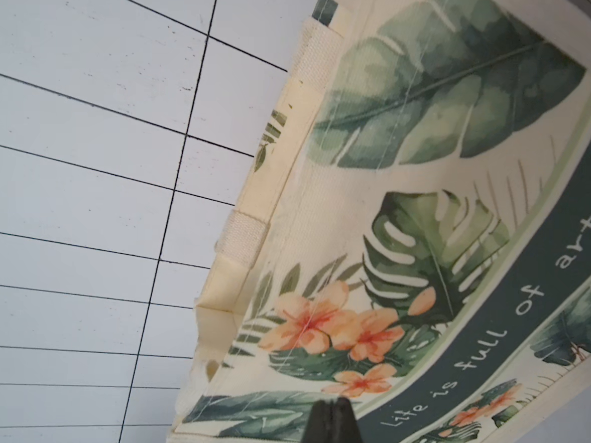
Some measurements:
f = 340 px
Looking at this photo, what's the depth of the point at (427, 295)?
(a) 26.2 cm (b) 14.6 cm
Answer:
(b)
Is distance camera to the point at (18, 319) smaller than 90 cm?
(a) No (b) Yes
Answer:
(b)
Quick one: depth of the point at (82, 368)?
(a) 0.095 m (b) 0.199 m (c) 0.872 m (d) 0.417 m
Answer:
(d)
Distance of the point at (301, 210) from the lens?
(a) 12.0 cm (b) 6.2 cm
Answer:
(a)
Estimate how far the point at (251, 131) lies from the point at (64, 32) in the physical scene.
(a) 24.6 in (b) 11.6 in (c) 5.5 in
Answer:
(c)
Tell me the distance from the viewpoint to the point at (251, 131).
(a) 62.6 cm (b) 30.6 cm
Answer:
(b)
